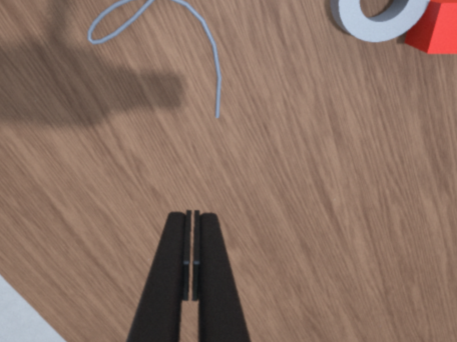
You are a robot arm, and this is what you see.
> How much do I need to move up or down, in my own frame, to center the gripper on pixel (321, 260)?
Target offset 180 mm down.
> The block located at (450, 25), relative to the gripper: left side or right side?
The block located at (450, 25)? right.
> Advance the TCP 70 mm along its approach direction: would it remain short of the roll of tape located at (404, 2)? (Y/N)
Y
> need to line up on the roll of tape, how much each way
138 mm right and 71 mm up, then it's aligned.
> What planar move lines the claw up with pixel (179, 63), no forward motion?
13 mm left and 25 mm up should do it.
